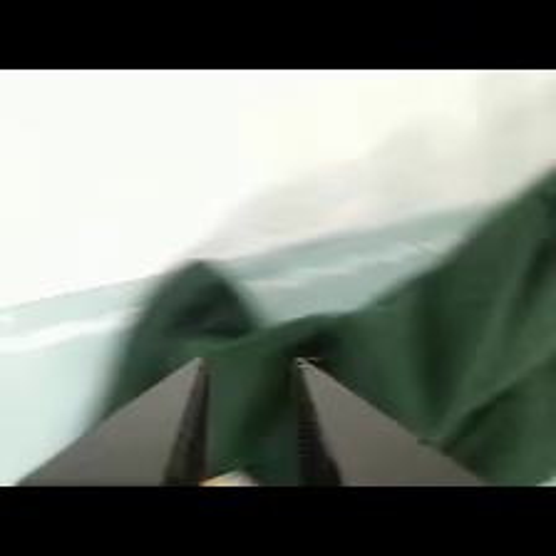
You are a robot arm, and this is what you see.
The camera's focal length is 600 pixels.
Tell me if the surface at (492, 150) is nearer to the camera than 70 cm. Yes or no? Yes
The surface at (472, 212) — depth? 37.9 cm
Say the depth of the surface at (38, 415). 29.5 cm
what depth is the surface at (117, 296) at 30.0 cm
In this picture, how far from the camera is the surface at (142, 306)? 30.5 cm
